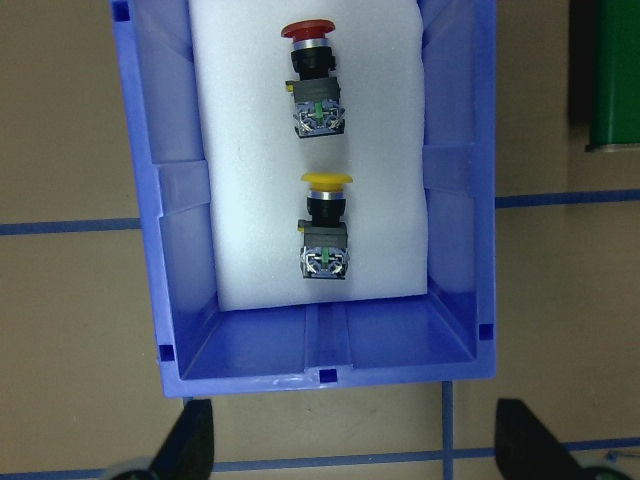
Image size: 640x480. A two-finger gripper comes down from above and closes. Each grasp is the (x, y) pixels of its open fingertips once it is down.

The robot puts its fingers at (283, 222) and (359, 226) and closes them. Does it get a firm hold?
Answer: Yes

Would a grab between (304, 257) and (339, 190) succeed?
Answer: No

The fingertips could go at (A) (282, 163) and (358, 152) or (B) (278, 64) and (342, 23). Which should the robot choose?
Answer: B

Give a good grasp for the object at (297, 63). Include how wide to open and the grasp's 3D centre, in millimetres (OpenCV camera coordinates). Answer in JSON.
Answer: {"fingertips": [[273, 90], [351, 81]], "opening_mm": 58, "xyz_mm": [-8, -116, 345]}

